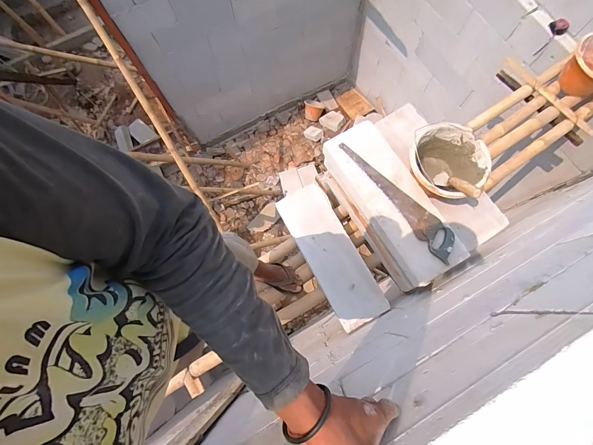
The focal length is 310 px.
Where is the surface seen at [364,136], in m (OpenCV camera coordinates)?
(0.247, -0.313, 1.125)

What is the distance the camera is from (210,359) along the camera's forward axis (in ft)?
4.130

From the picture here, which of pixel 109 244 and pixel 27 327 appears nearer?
pixel 27 327

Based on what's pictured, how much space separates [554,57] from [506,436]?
2.415 m

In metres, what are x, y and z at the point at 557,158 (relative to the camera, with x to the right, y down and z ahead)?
(1.785, -0.440, 2.116)

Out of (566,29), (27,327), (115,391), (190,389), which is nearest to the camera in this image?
(27,327)

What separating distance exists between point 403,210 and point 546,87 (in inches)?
51.70

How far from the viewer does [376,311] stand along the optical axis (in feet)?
3.970

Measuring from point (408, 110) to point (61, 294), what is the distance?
4.281 ft

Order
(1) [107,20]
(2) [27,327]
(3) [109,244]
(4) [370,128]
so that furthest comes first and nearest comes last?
(1) [107,20] → (4) [370,128] → (3) [109,244] → (2) [27,327]

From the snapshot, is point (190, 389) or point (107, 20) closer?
point (190, 389)

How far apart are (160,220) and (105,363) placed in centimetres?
11.2

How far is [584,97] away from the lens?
1613 mm

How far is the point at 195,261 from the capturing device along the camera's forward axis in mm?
269

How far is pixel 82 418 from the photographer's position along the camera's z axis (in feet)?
0.768

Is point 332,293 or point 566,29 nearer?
point 332,293

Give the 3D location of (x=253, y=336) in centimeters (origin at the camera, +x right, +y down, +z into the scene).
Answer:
(-4.0, 10.5, 28.4)

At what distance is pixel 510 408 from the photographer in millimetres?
297

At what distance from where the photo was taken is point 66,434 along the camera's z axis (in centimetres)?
21.7

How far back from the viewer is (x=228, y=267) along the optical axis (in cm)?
28.8

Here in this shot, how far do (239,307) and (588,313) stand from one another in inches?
15.38

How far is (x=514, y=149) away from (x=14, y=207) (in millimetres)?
2046

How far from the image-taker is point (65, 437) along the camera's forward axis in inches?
8.52
